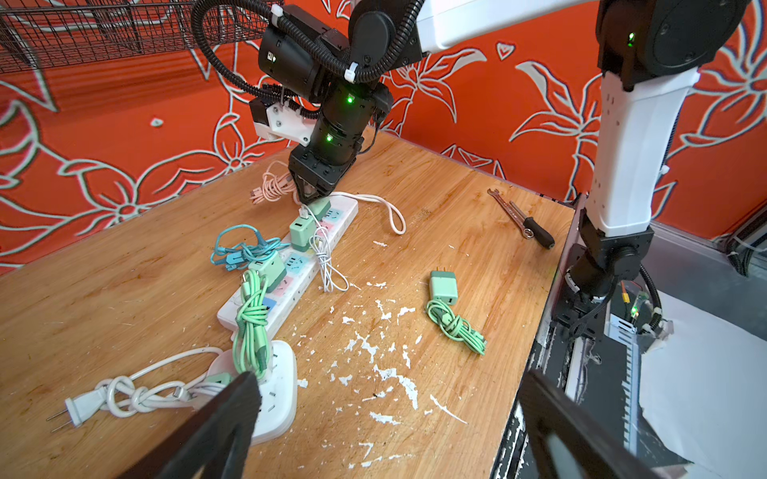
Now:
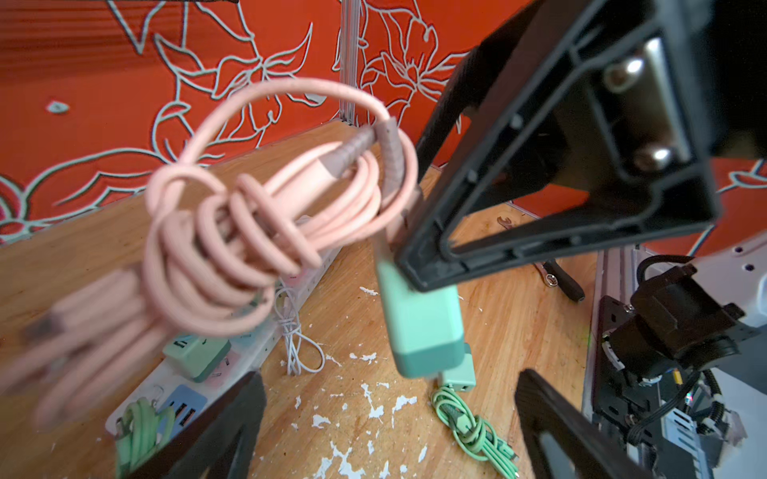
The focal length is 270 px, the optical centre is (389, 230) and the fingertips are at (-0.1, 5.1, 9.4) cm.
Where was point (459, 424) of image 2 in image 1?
[443, 319]
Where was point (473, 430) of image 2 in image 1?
[452, 321]
